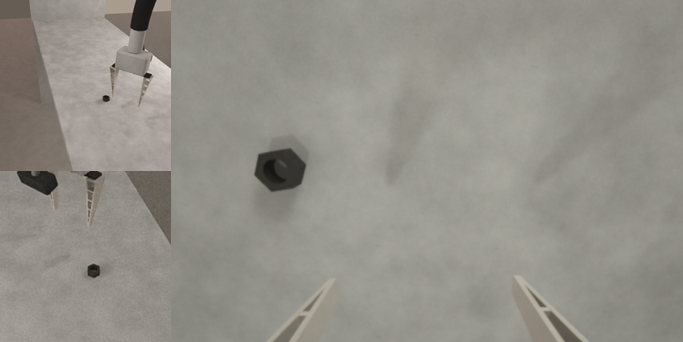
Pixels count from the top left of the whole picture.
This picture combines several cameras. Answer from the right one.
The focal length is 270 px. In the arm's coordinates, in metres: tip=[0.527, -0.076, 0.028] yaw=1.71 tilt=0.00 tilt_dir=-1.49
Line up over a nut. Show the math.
Nut: at (270, 173)
Spot straight below the gripper: (424, 231)
Gap right in the picture ~ -0.104 m
Gap up in the picture ~ 0.047 m
Picture right, in the arm's axes = (cos(yaw), sin(yaw)) = (cos(1.71), sin(1.71)) = (-0.139, 0.990)
Picture up, in the arm's axes = (-sin(yaw), cos(yaw)) = (-0.990, -0.139)
Move = gap right * picture right + gap up * picture up = -0.104 * (-0.139, 0.990) + 0.047 * (-0.990, -0.139) = (-0.032, -0.109) m
Goal = tip + move = (0.527, -0.076) + (-0.032, -0.109) = (0.495, -0.185) m
Distance to move = sqrt((-0.032)**2 + (-0.109)**2) = 0.114 m
Lined up before moving (within 0.02 m)? 0.114 >= 0.02, so no
